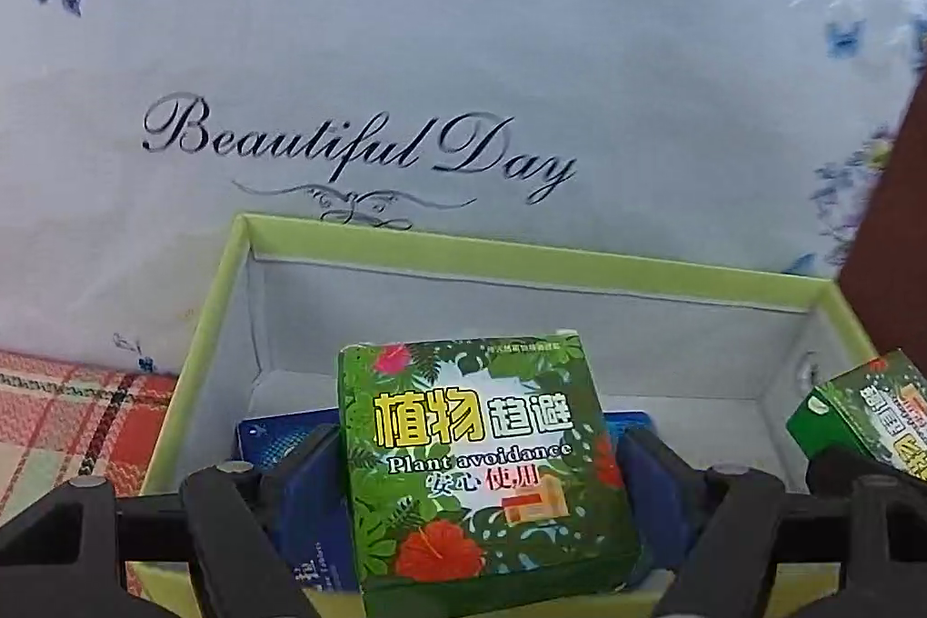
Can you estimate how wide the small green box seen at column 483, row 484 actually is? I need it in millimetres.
Around 57 mm.
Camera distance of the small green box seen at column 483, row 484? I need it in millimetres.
Around 135 mm.
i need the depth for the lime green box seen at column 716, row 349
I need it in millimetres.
Around 324 mm.
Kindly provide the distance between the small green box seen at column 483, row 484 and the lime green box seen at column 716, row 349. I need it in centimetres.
Around 22.3 cm.
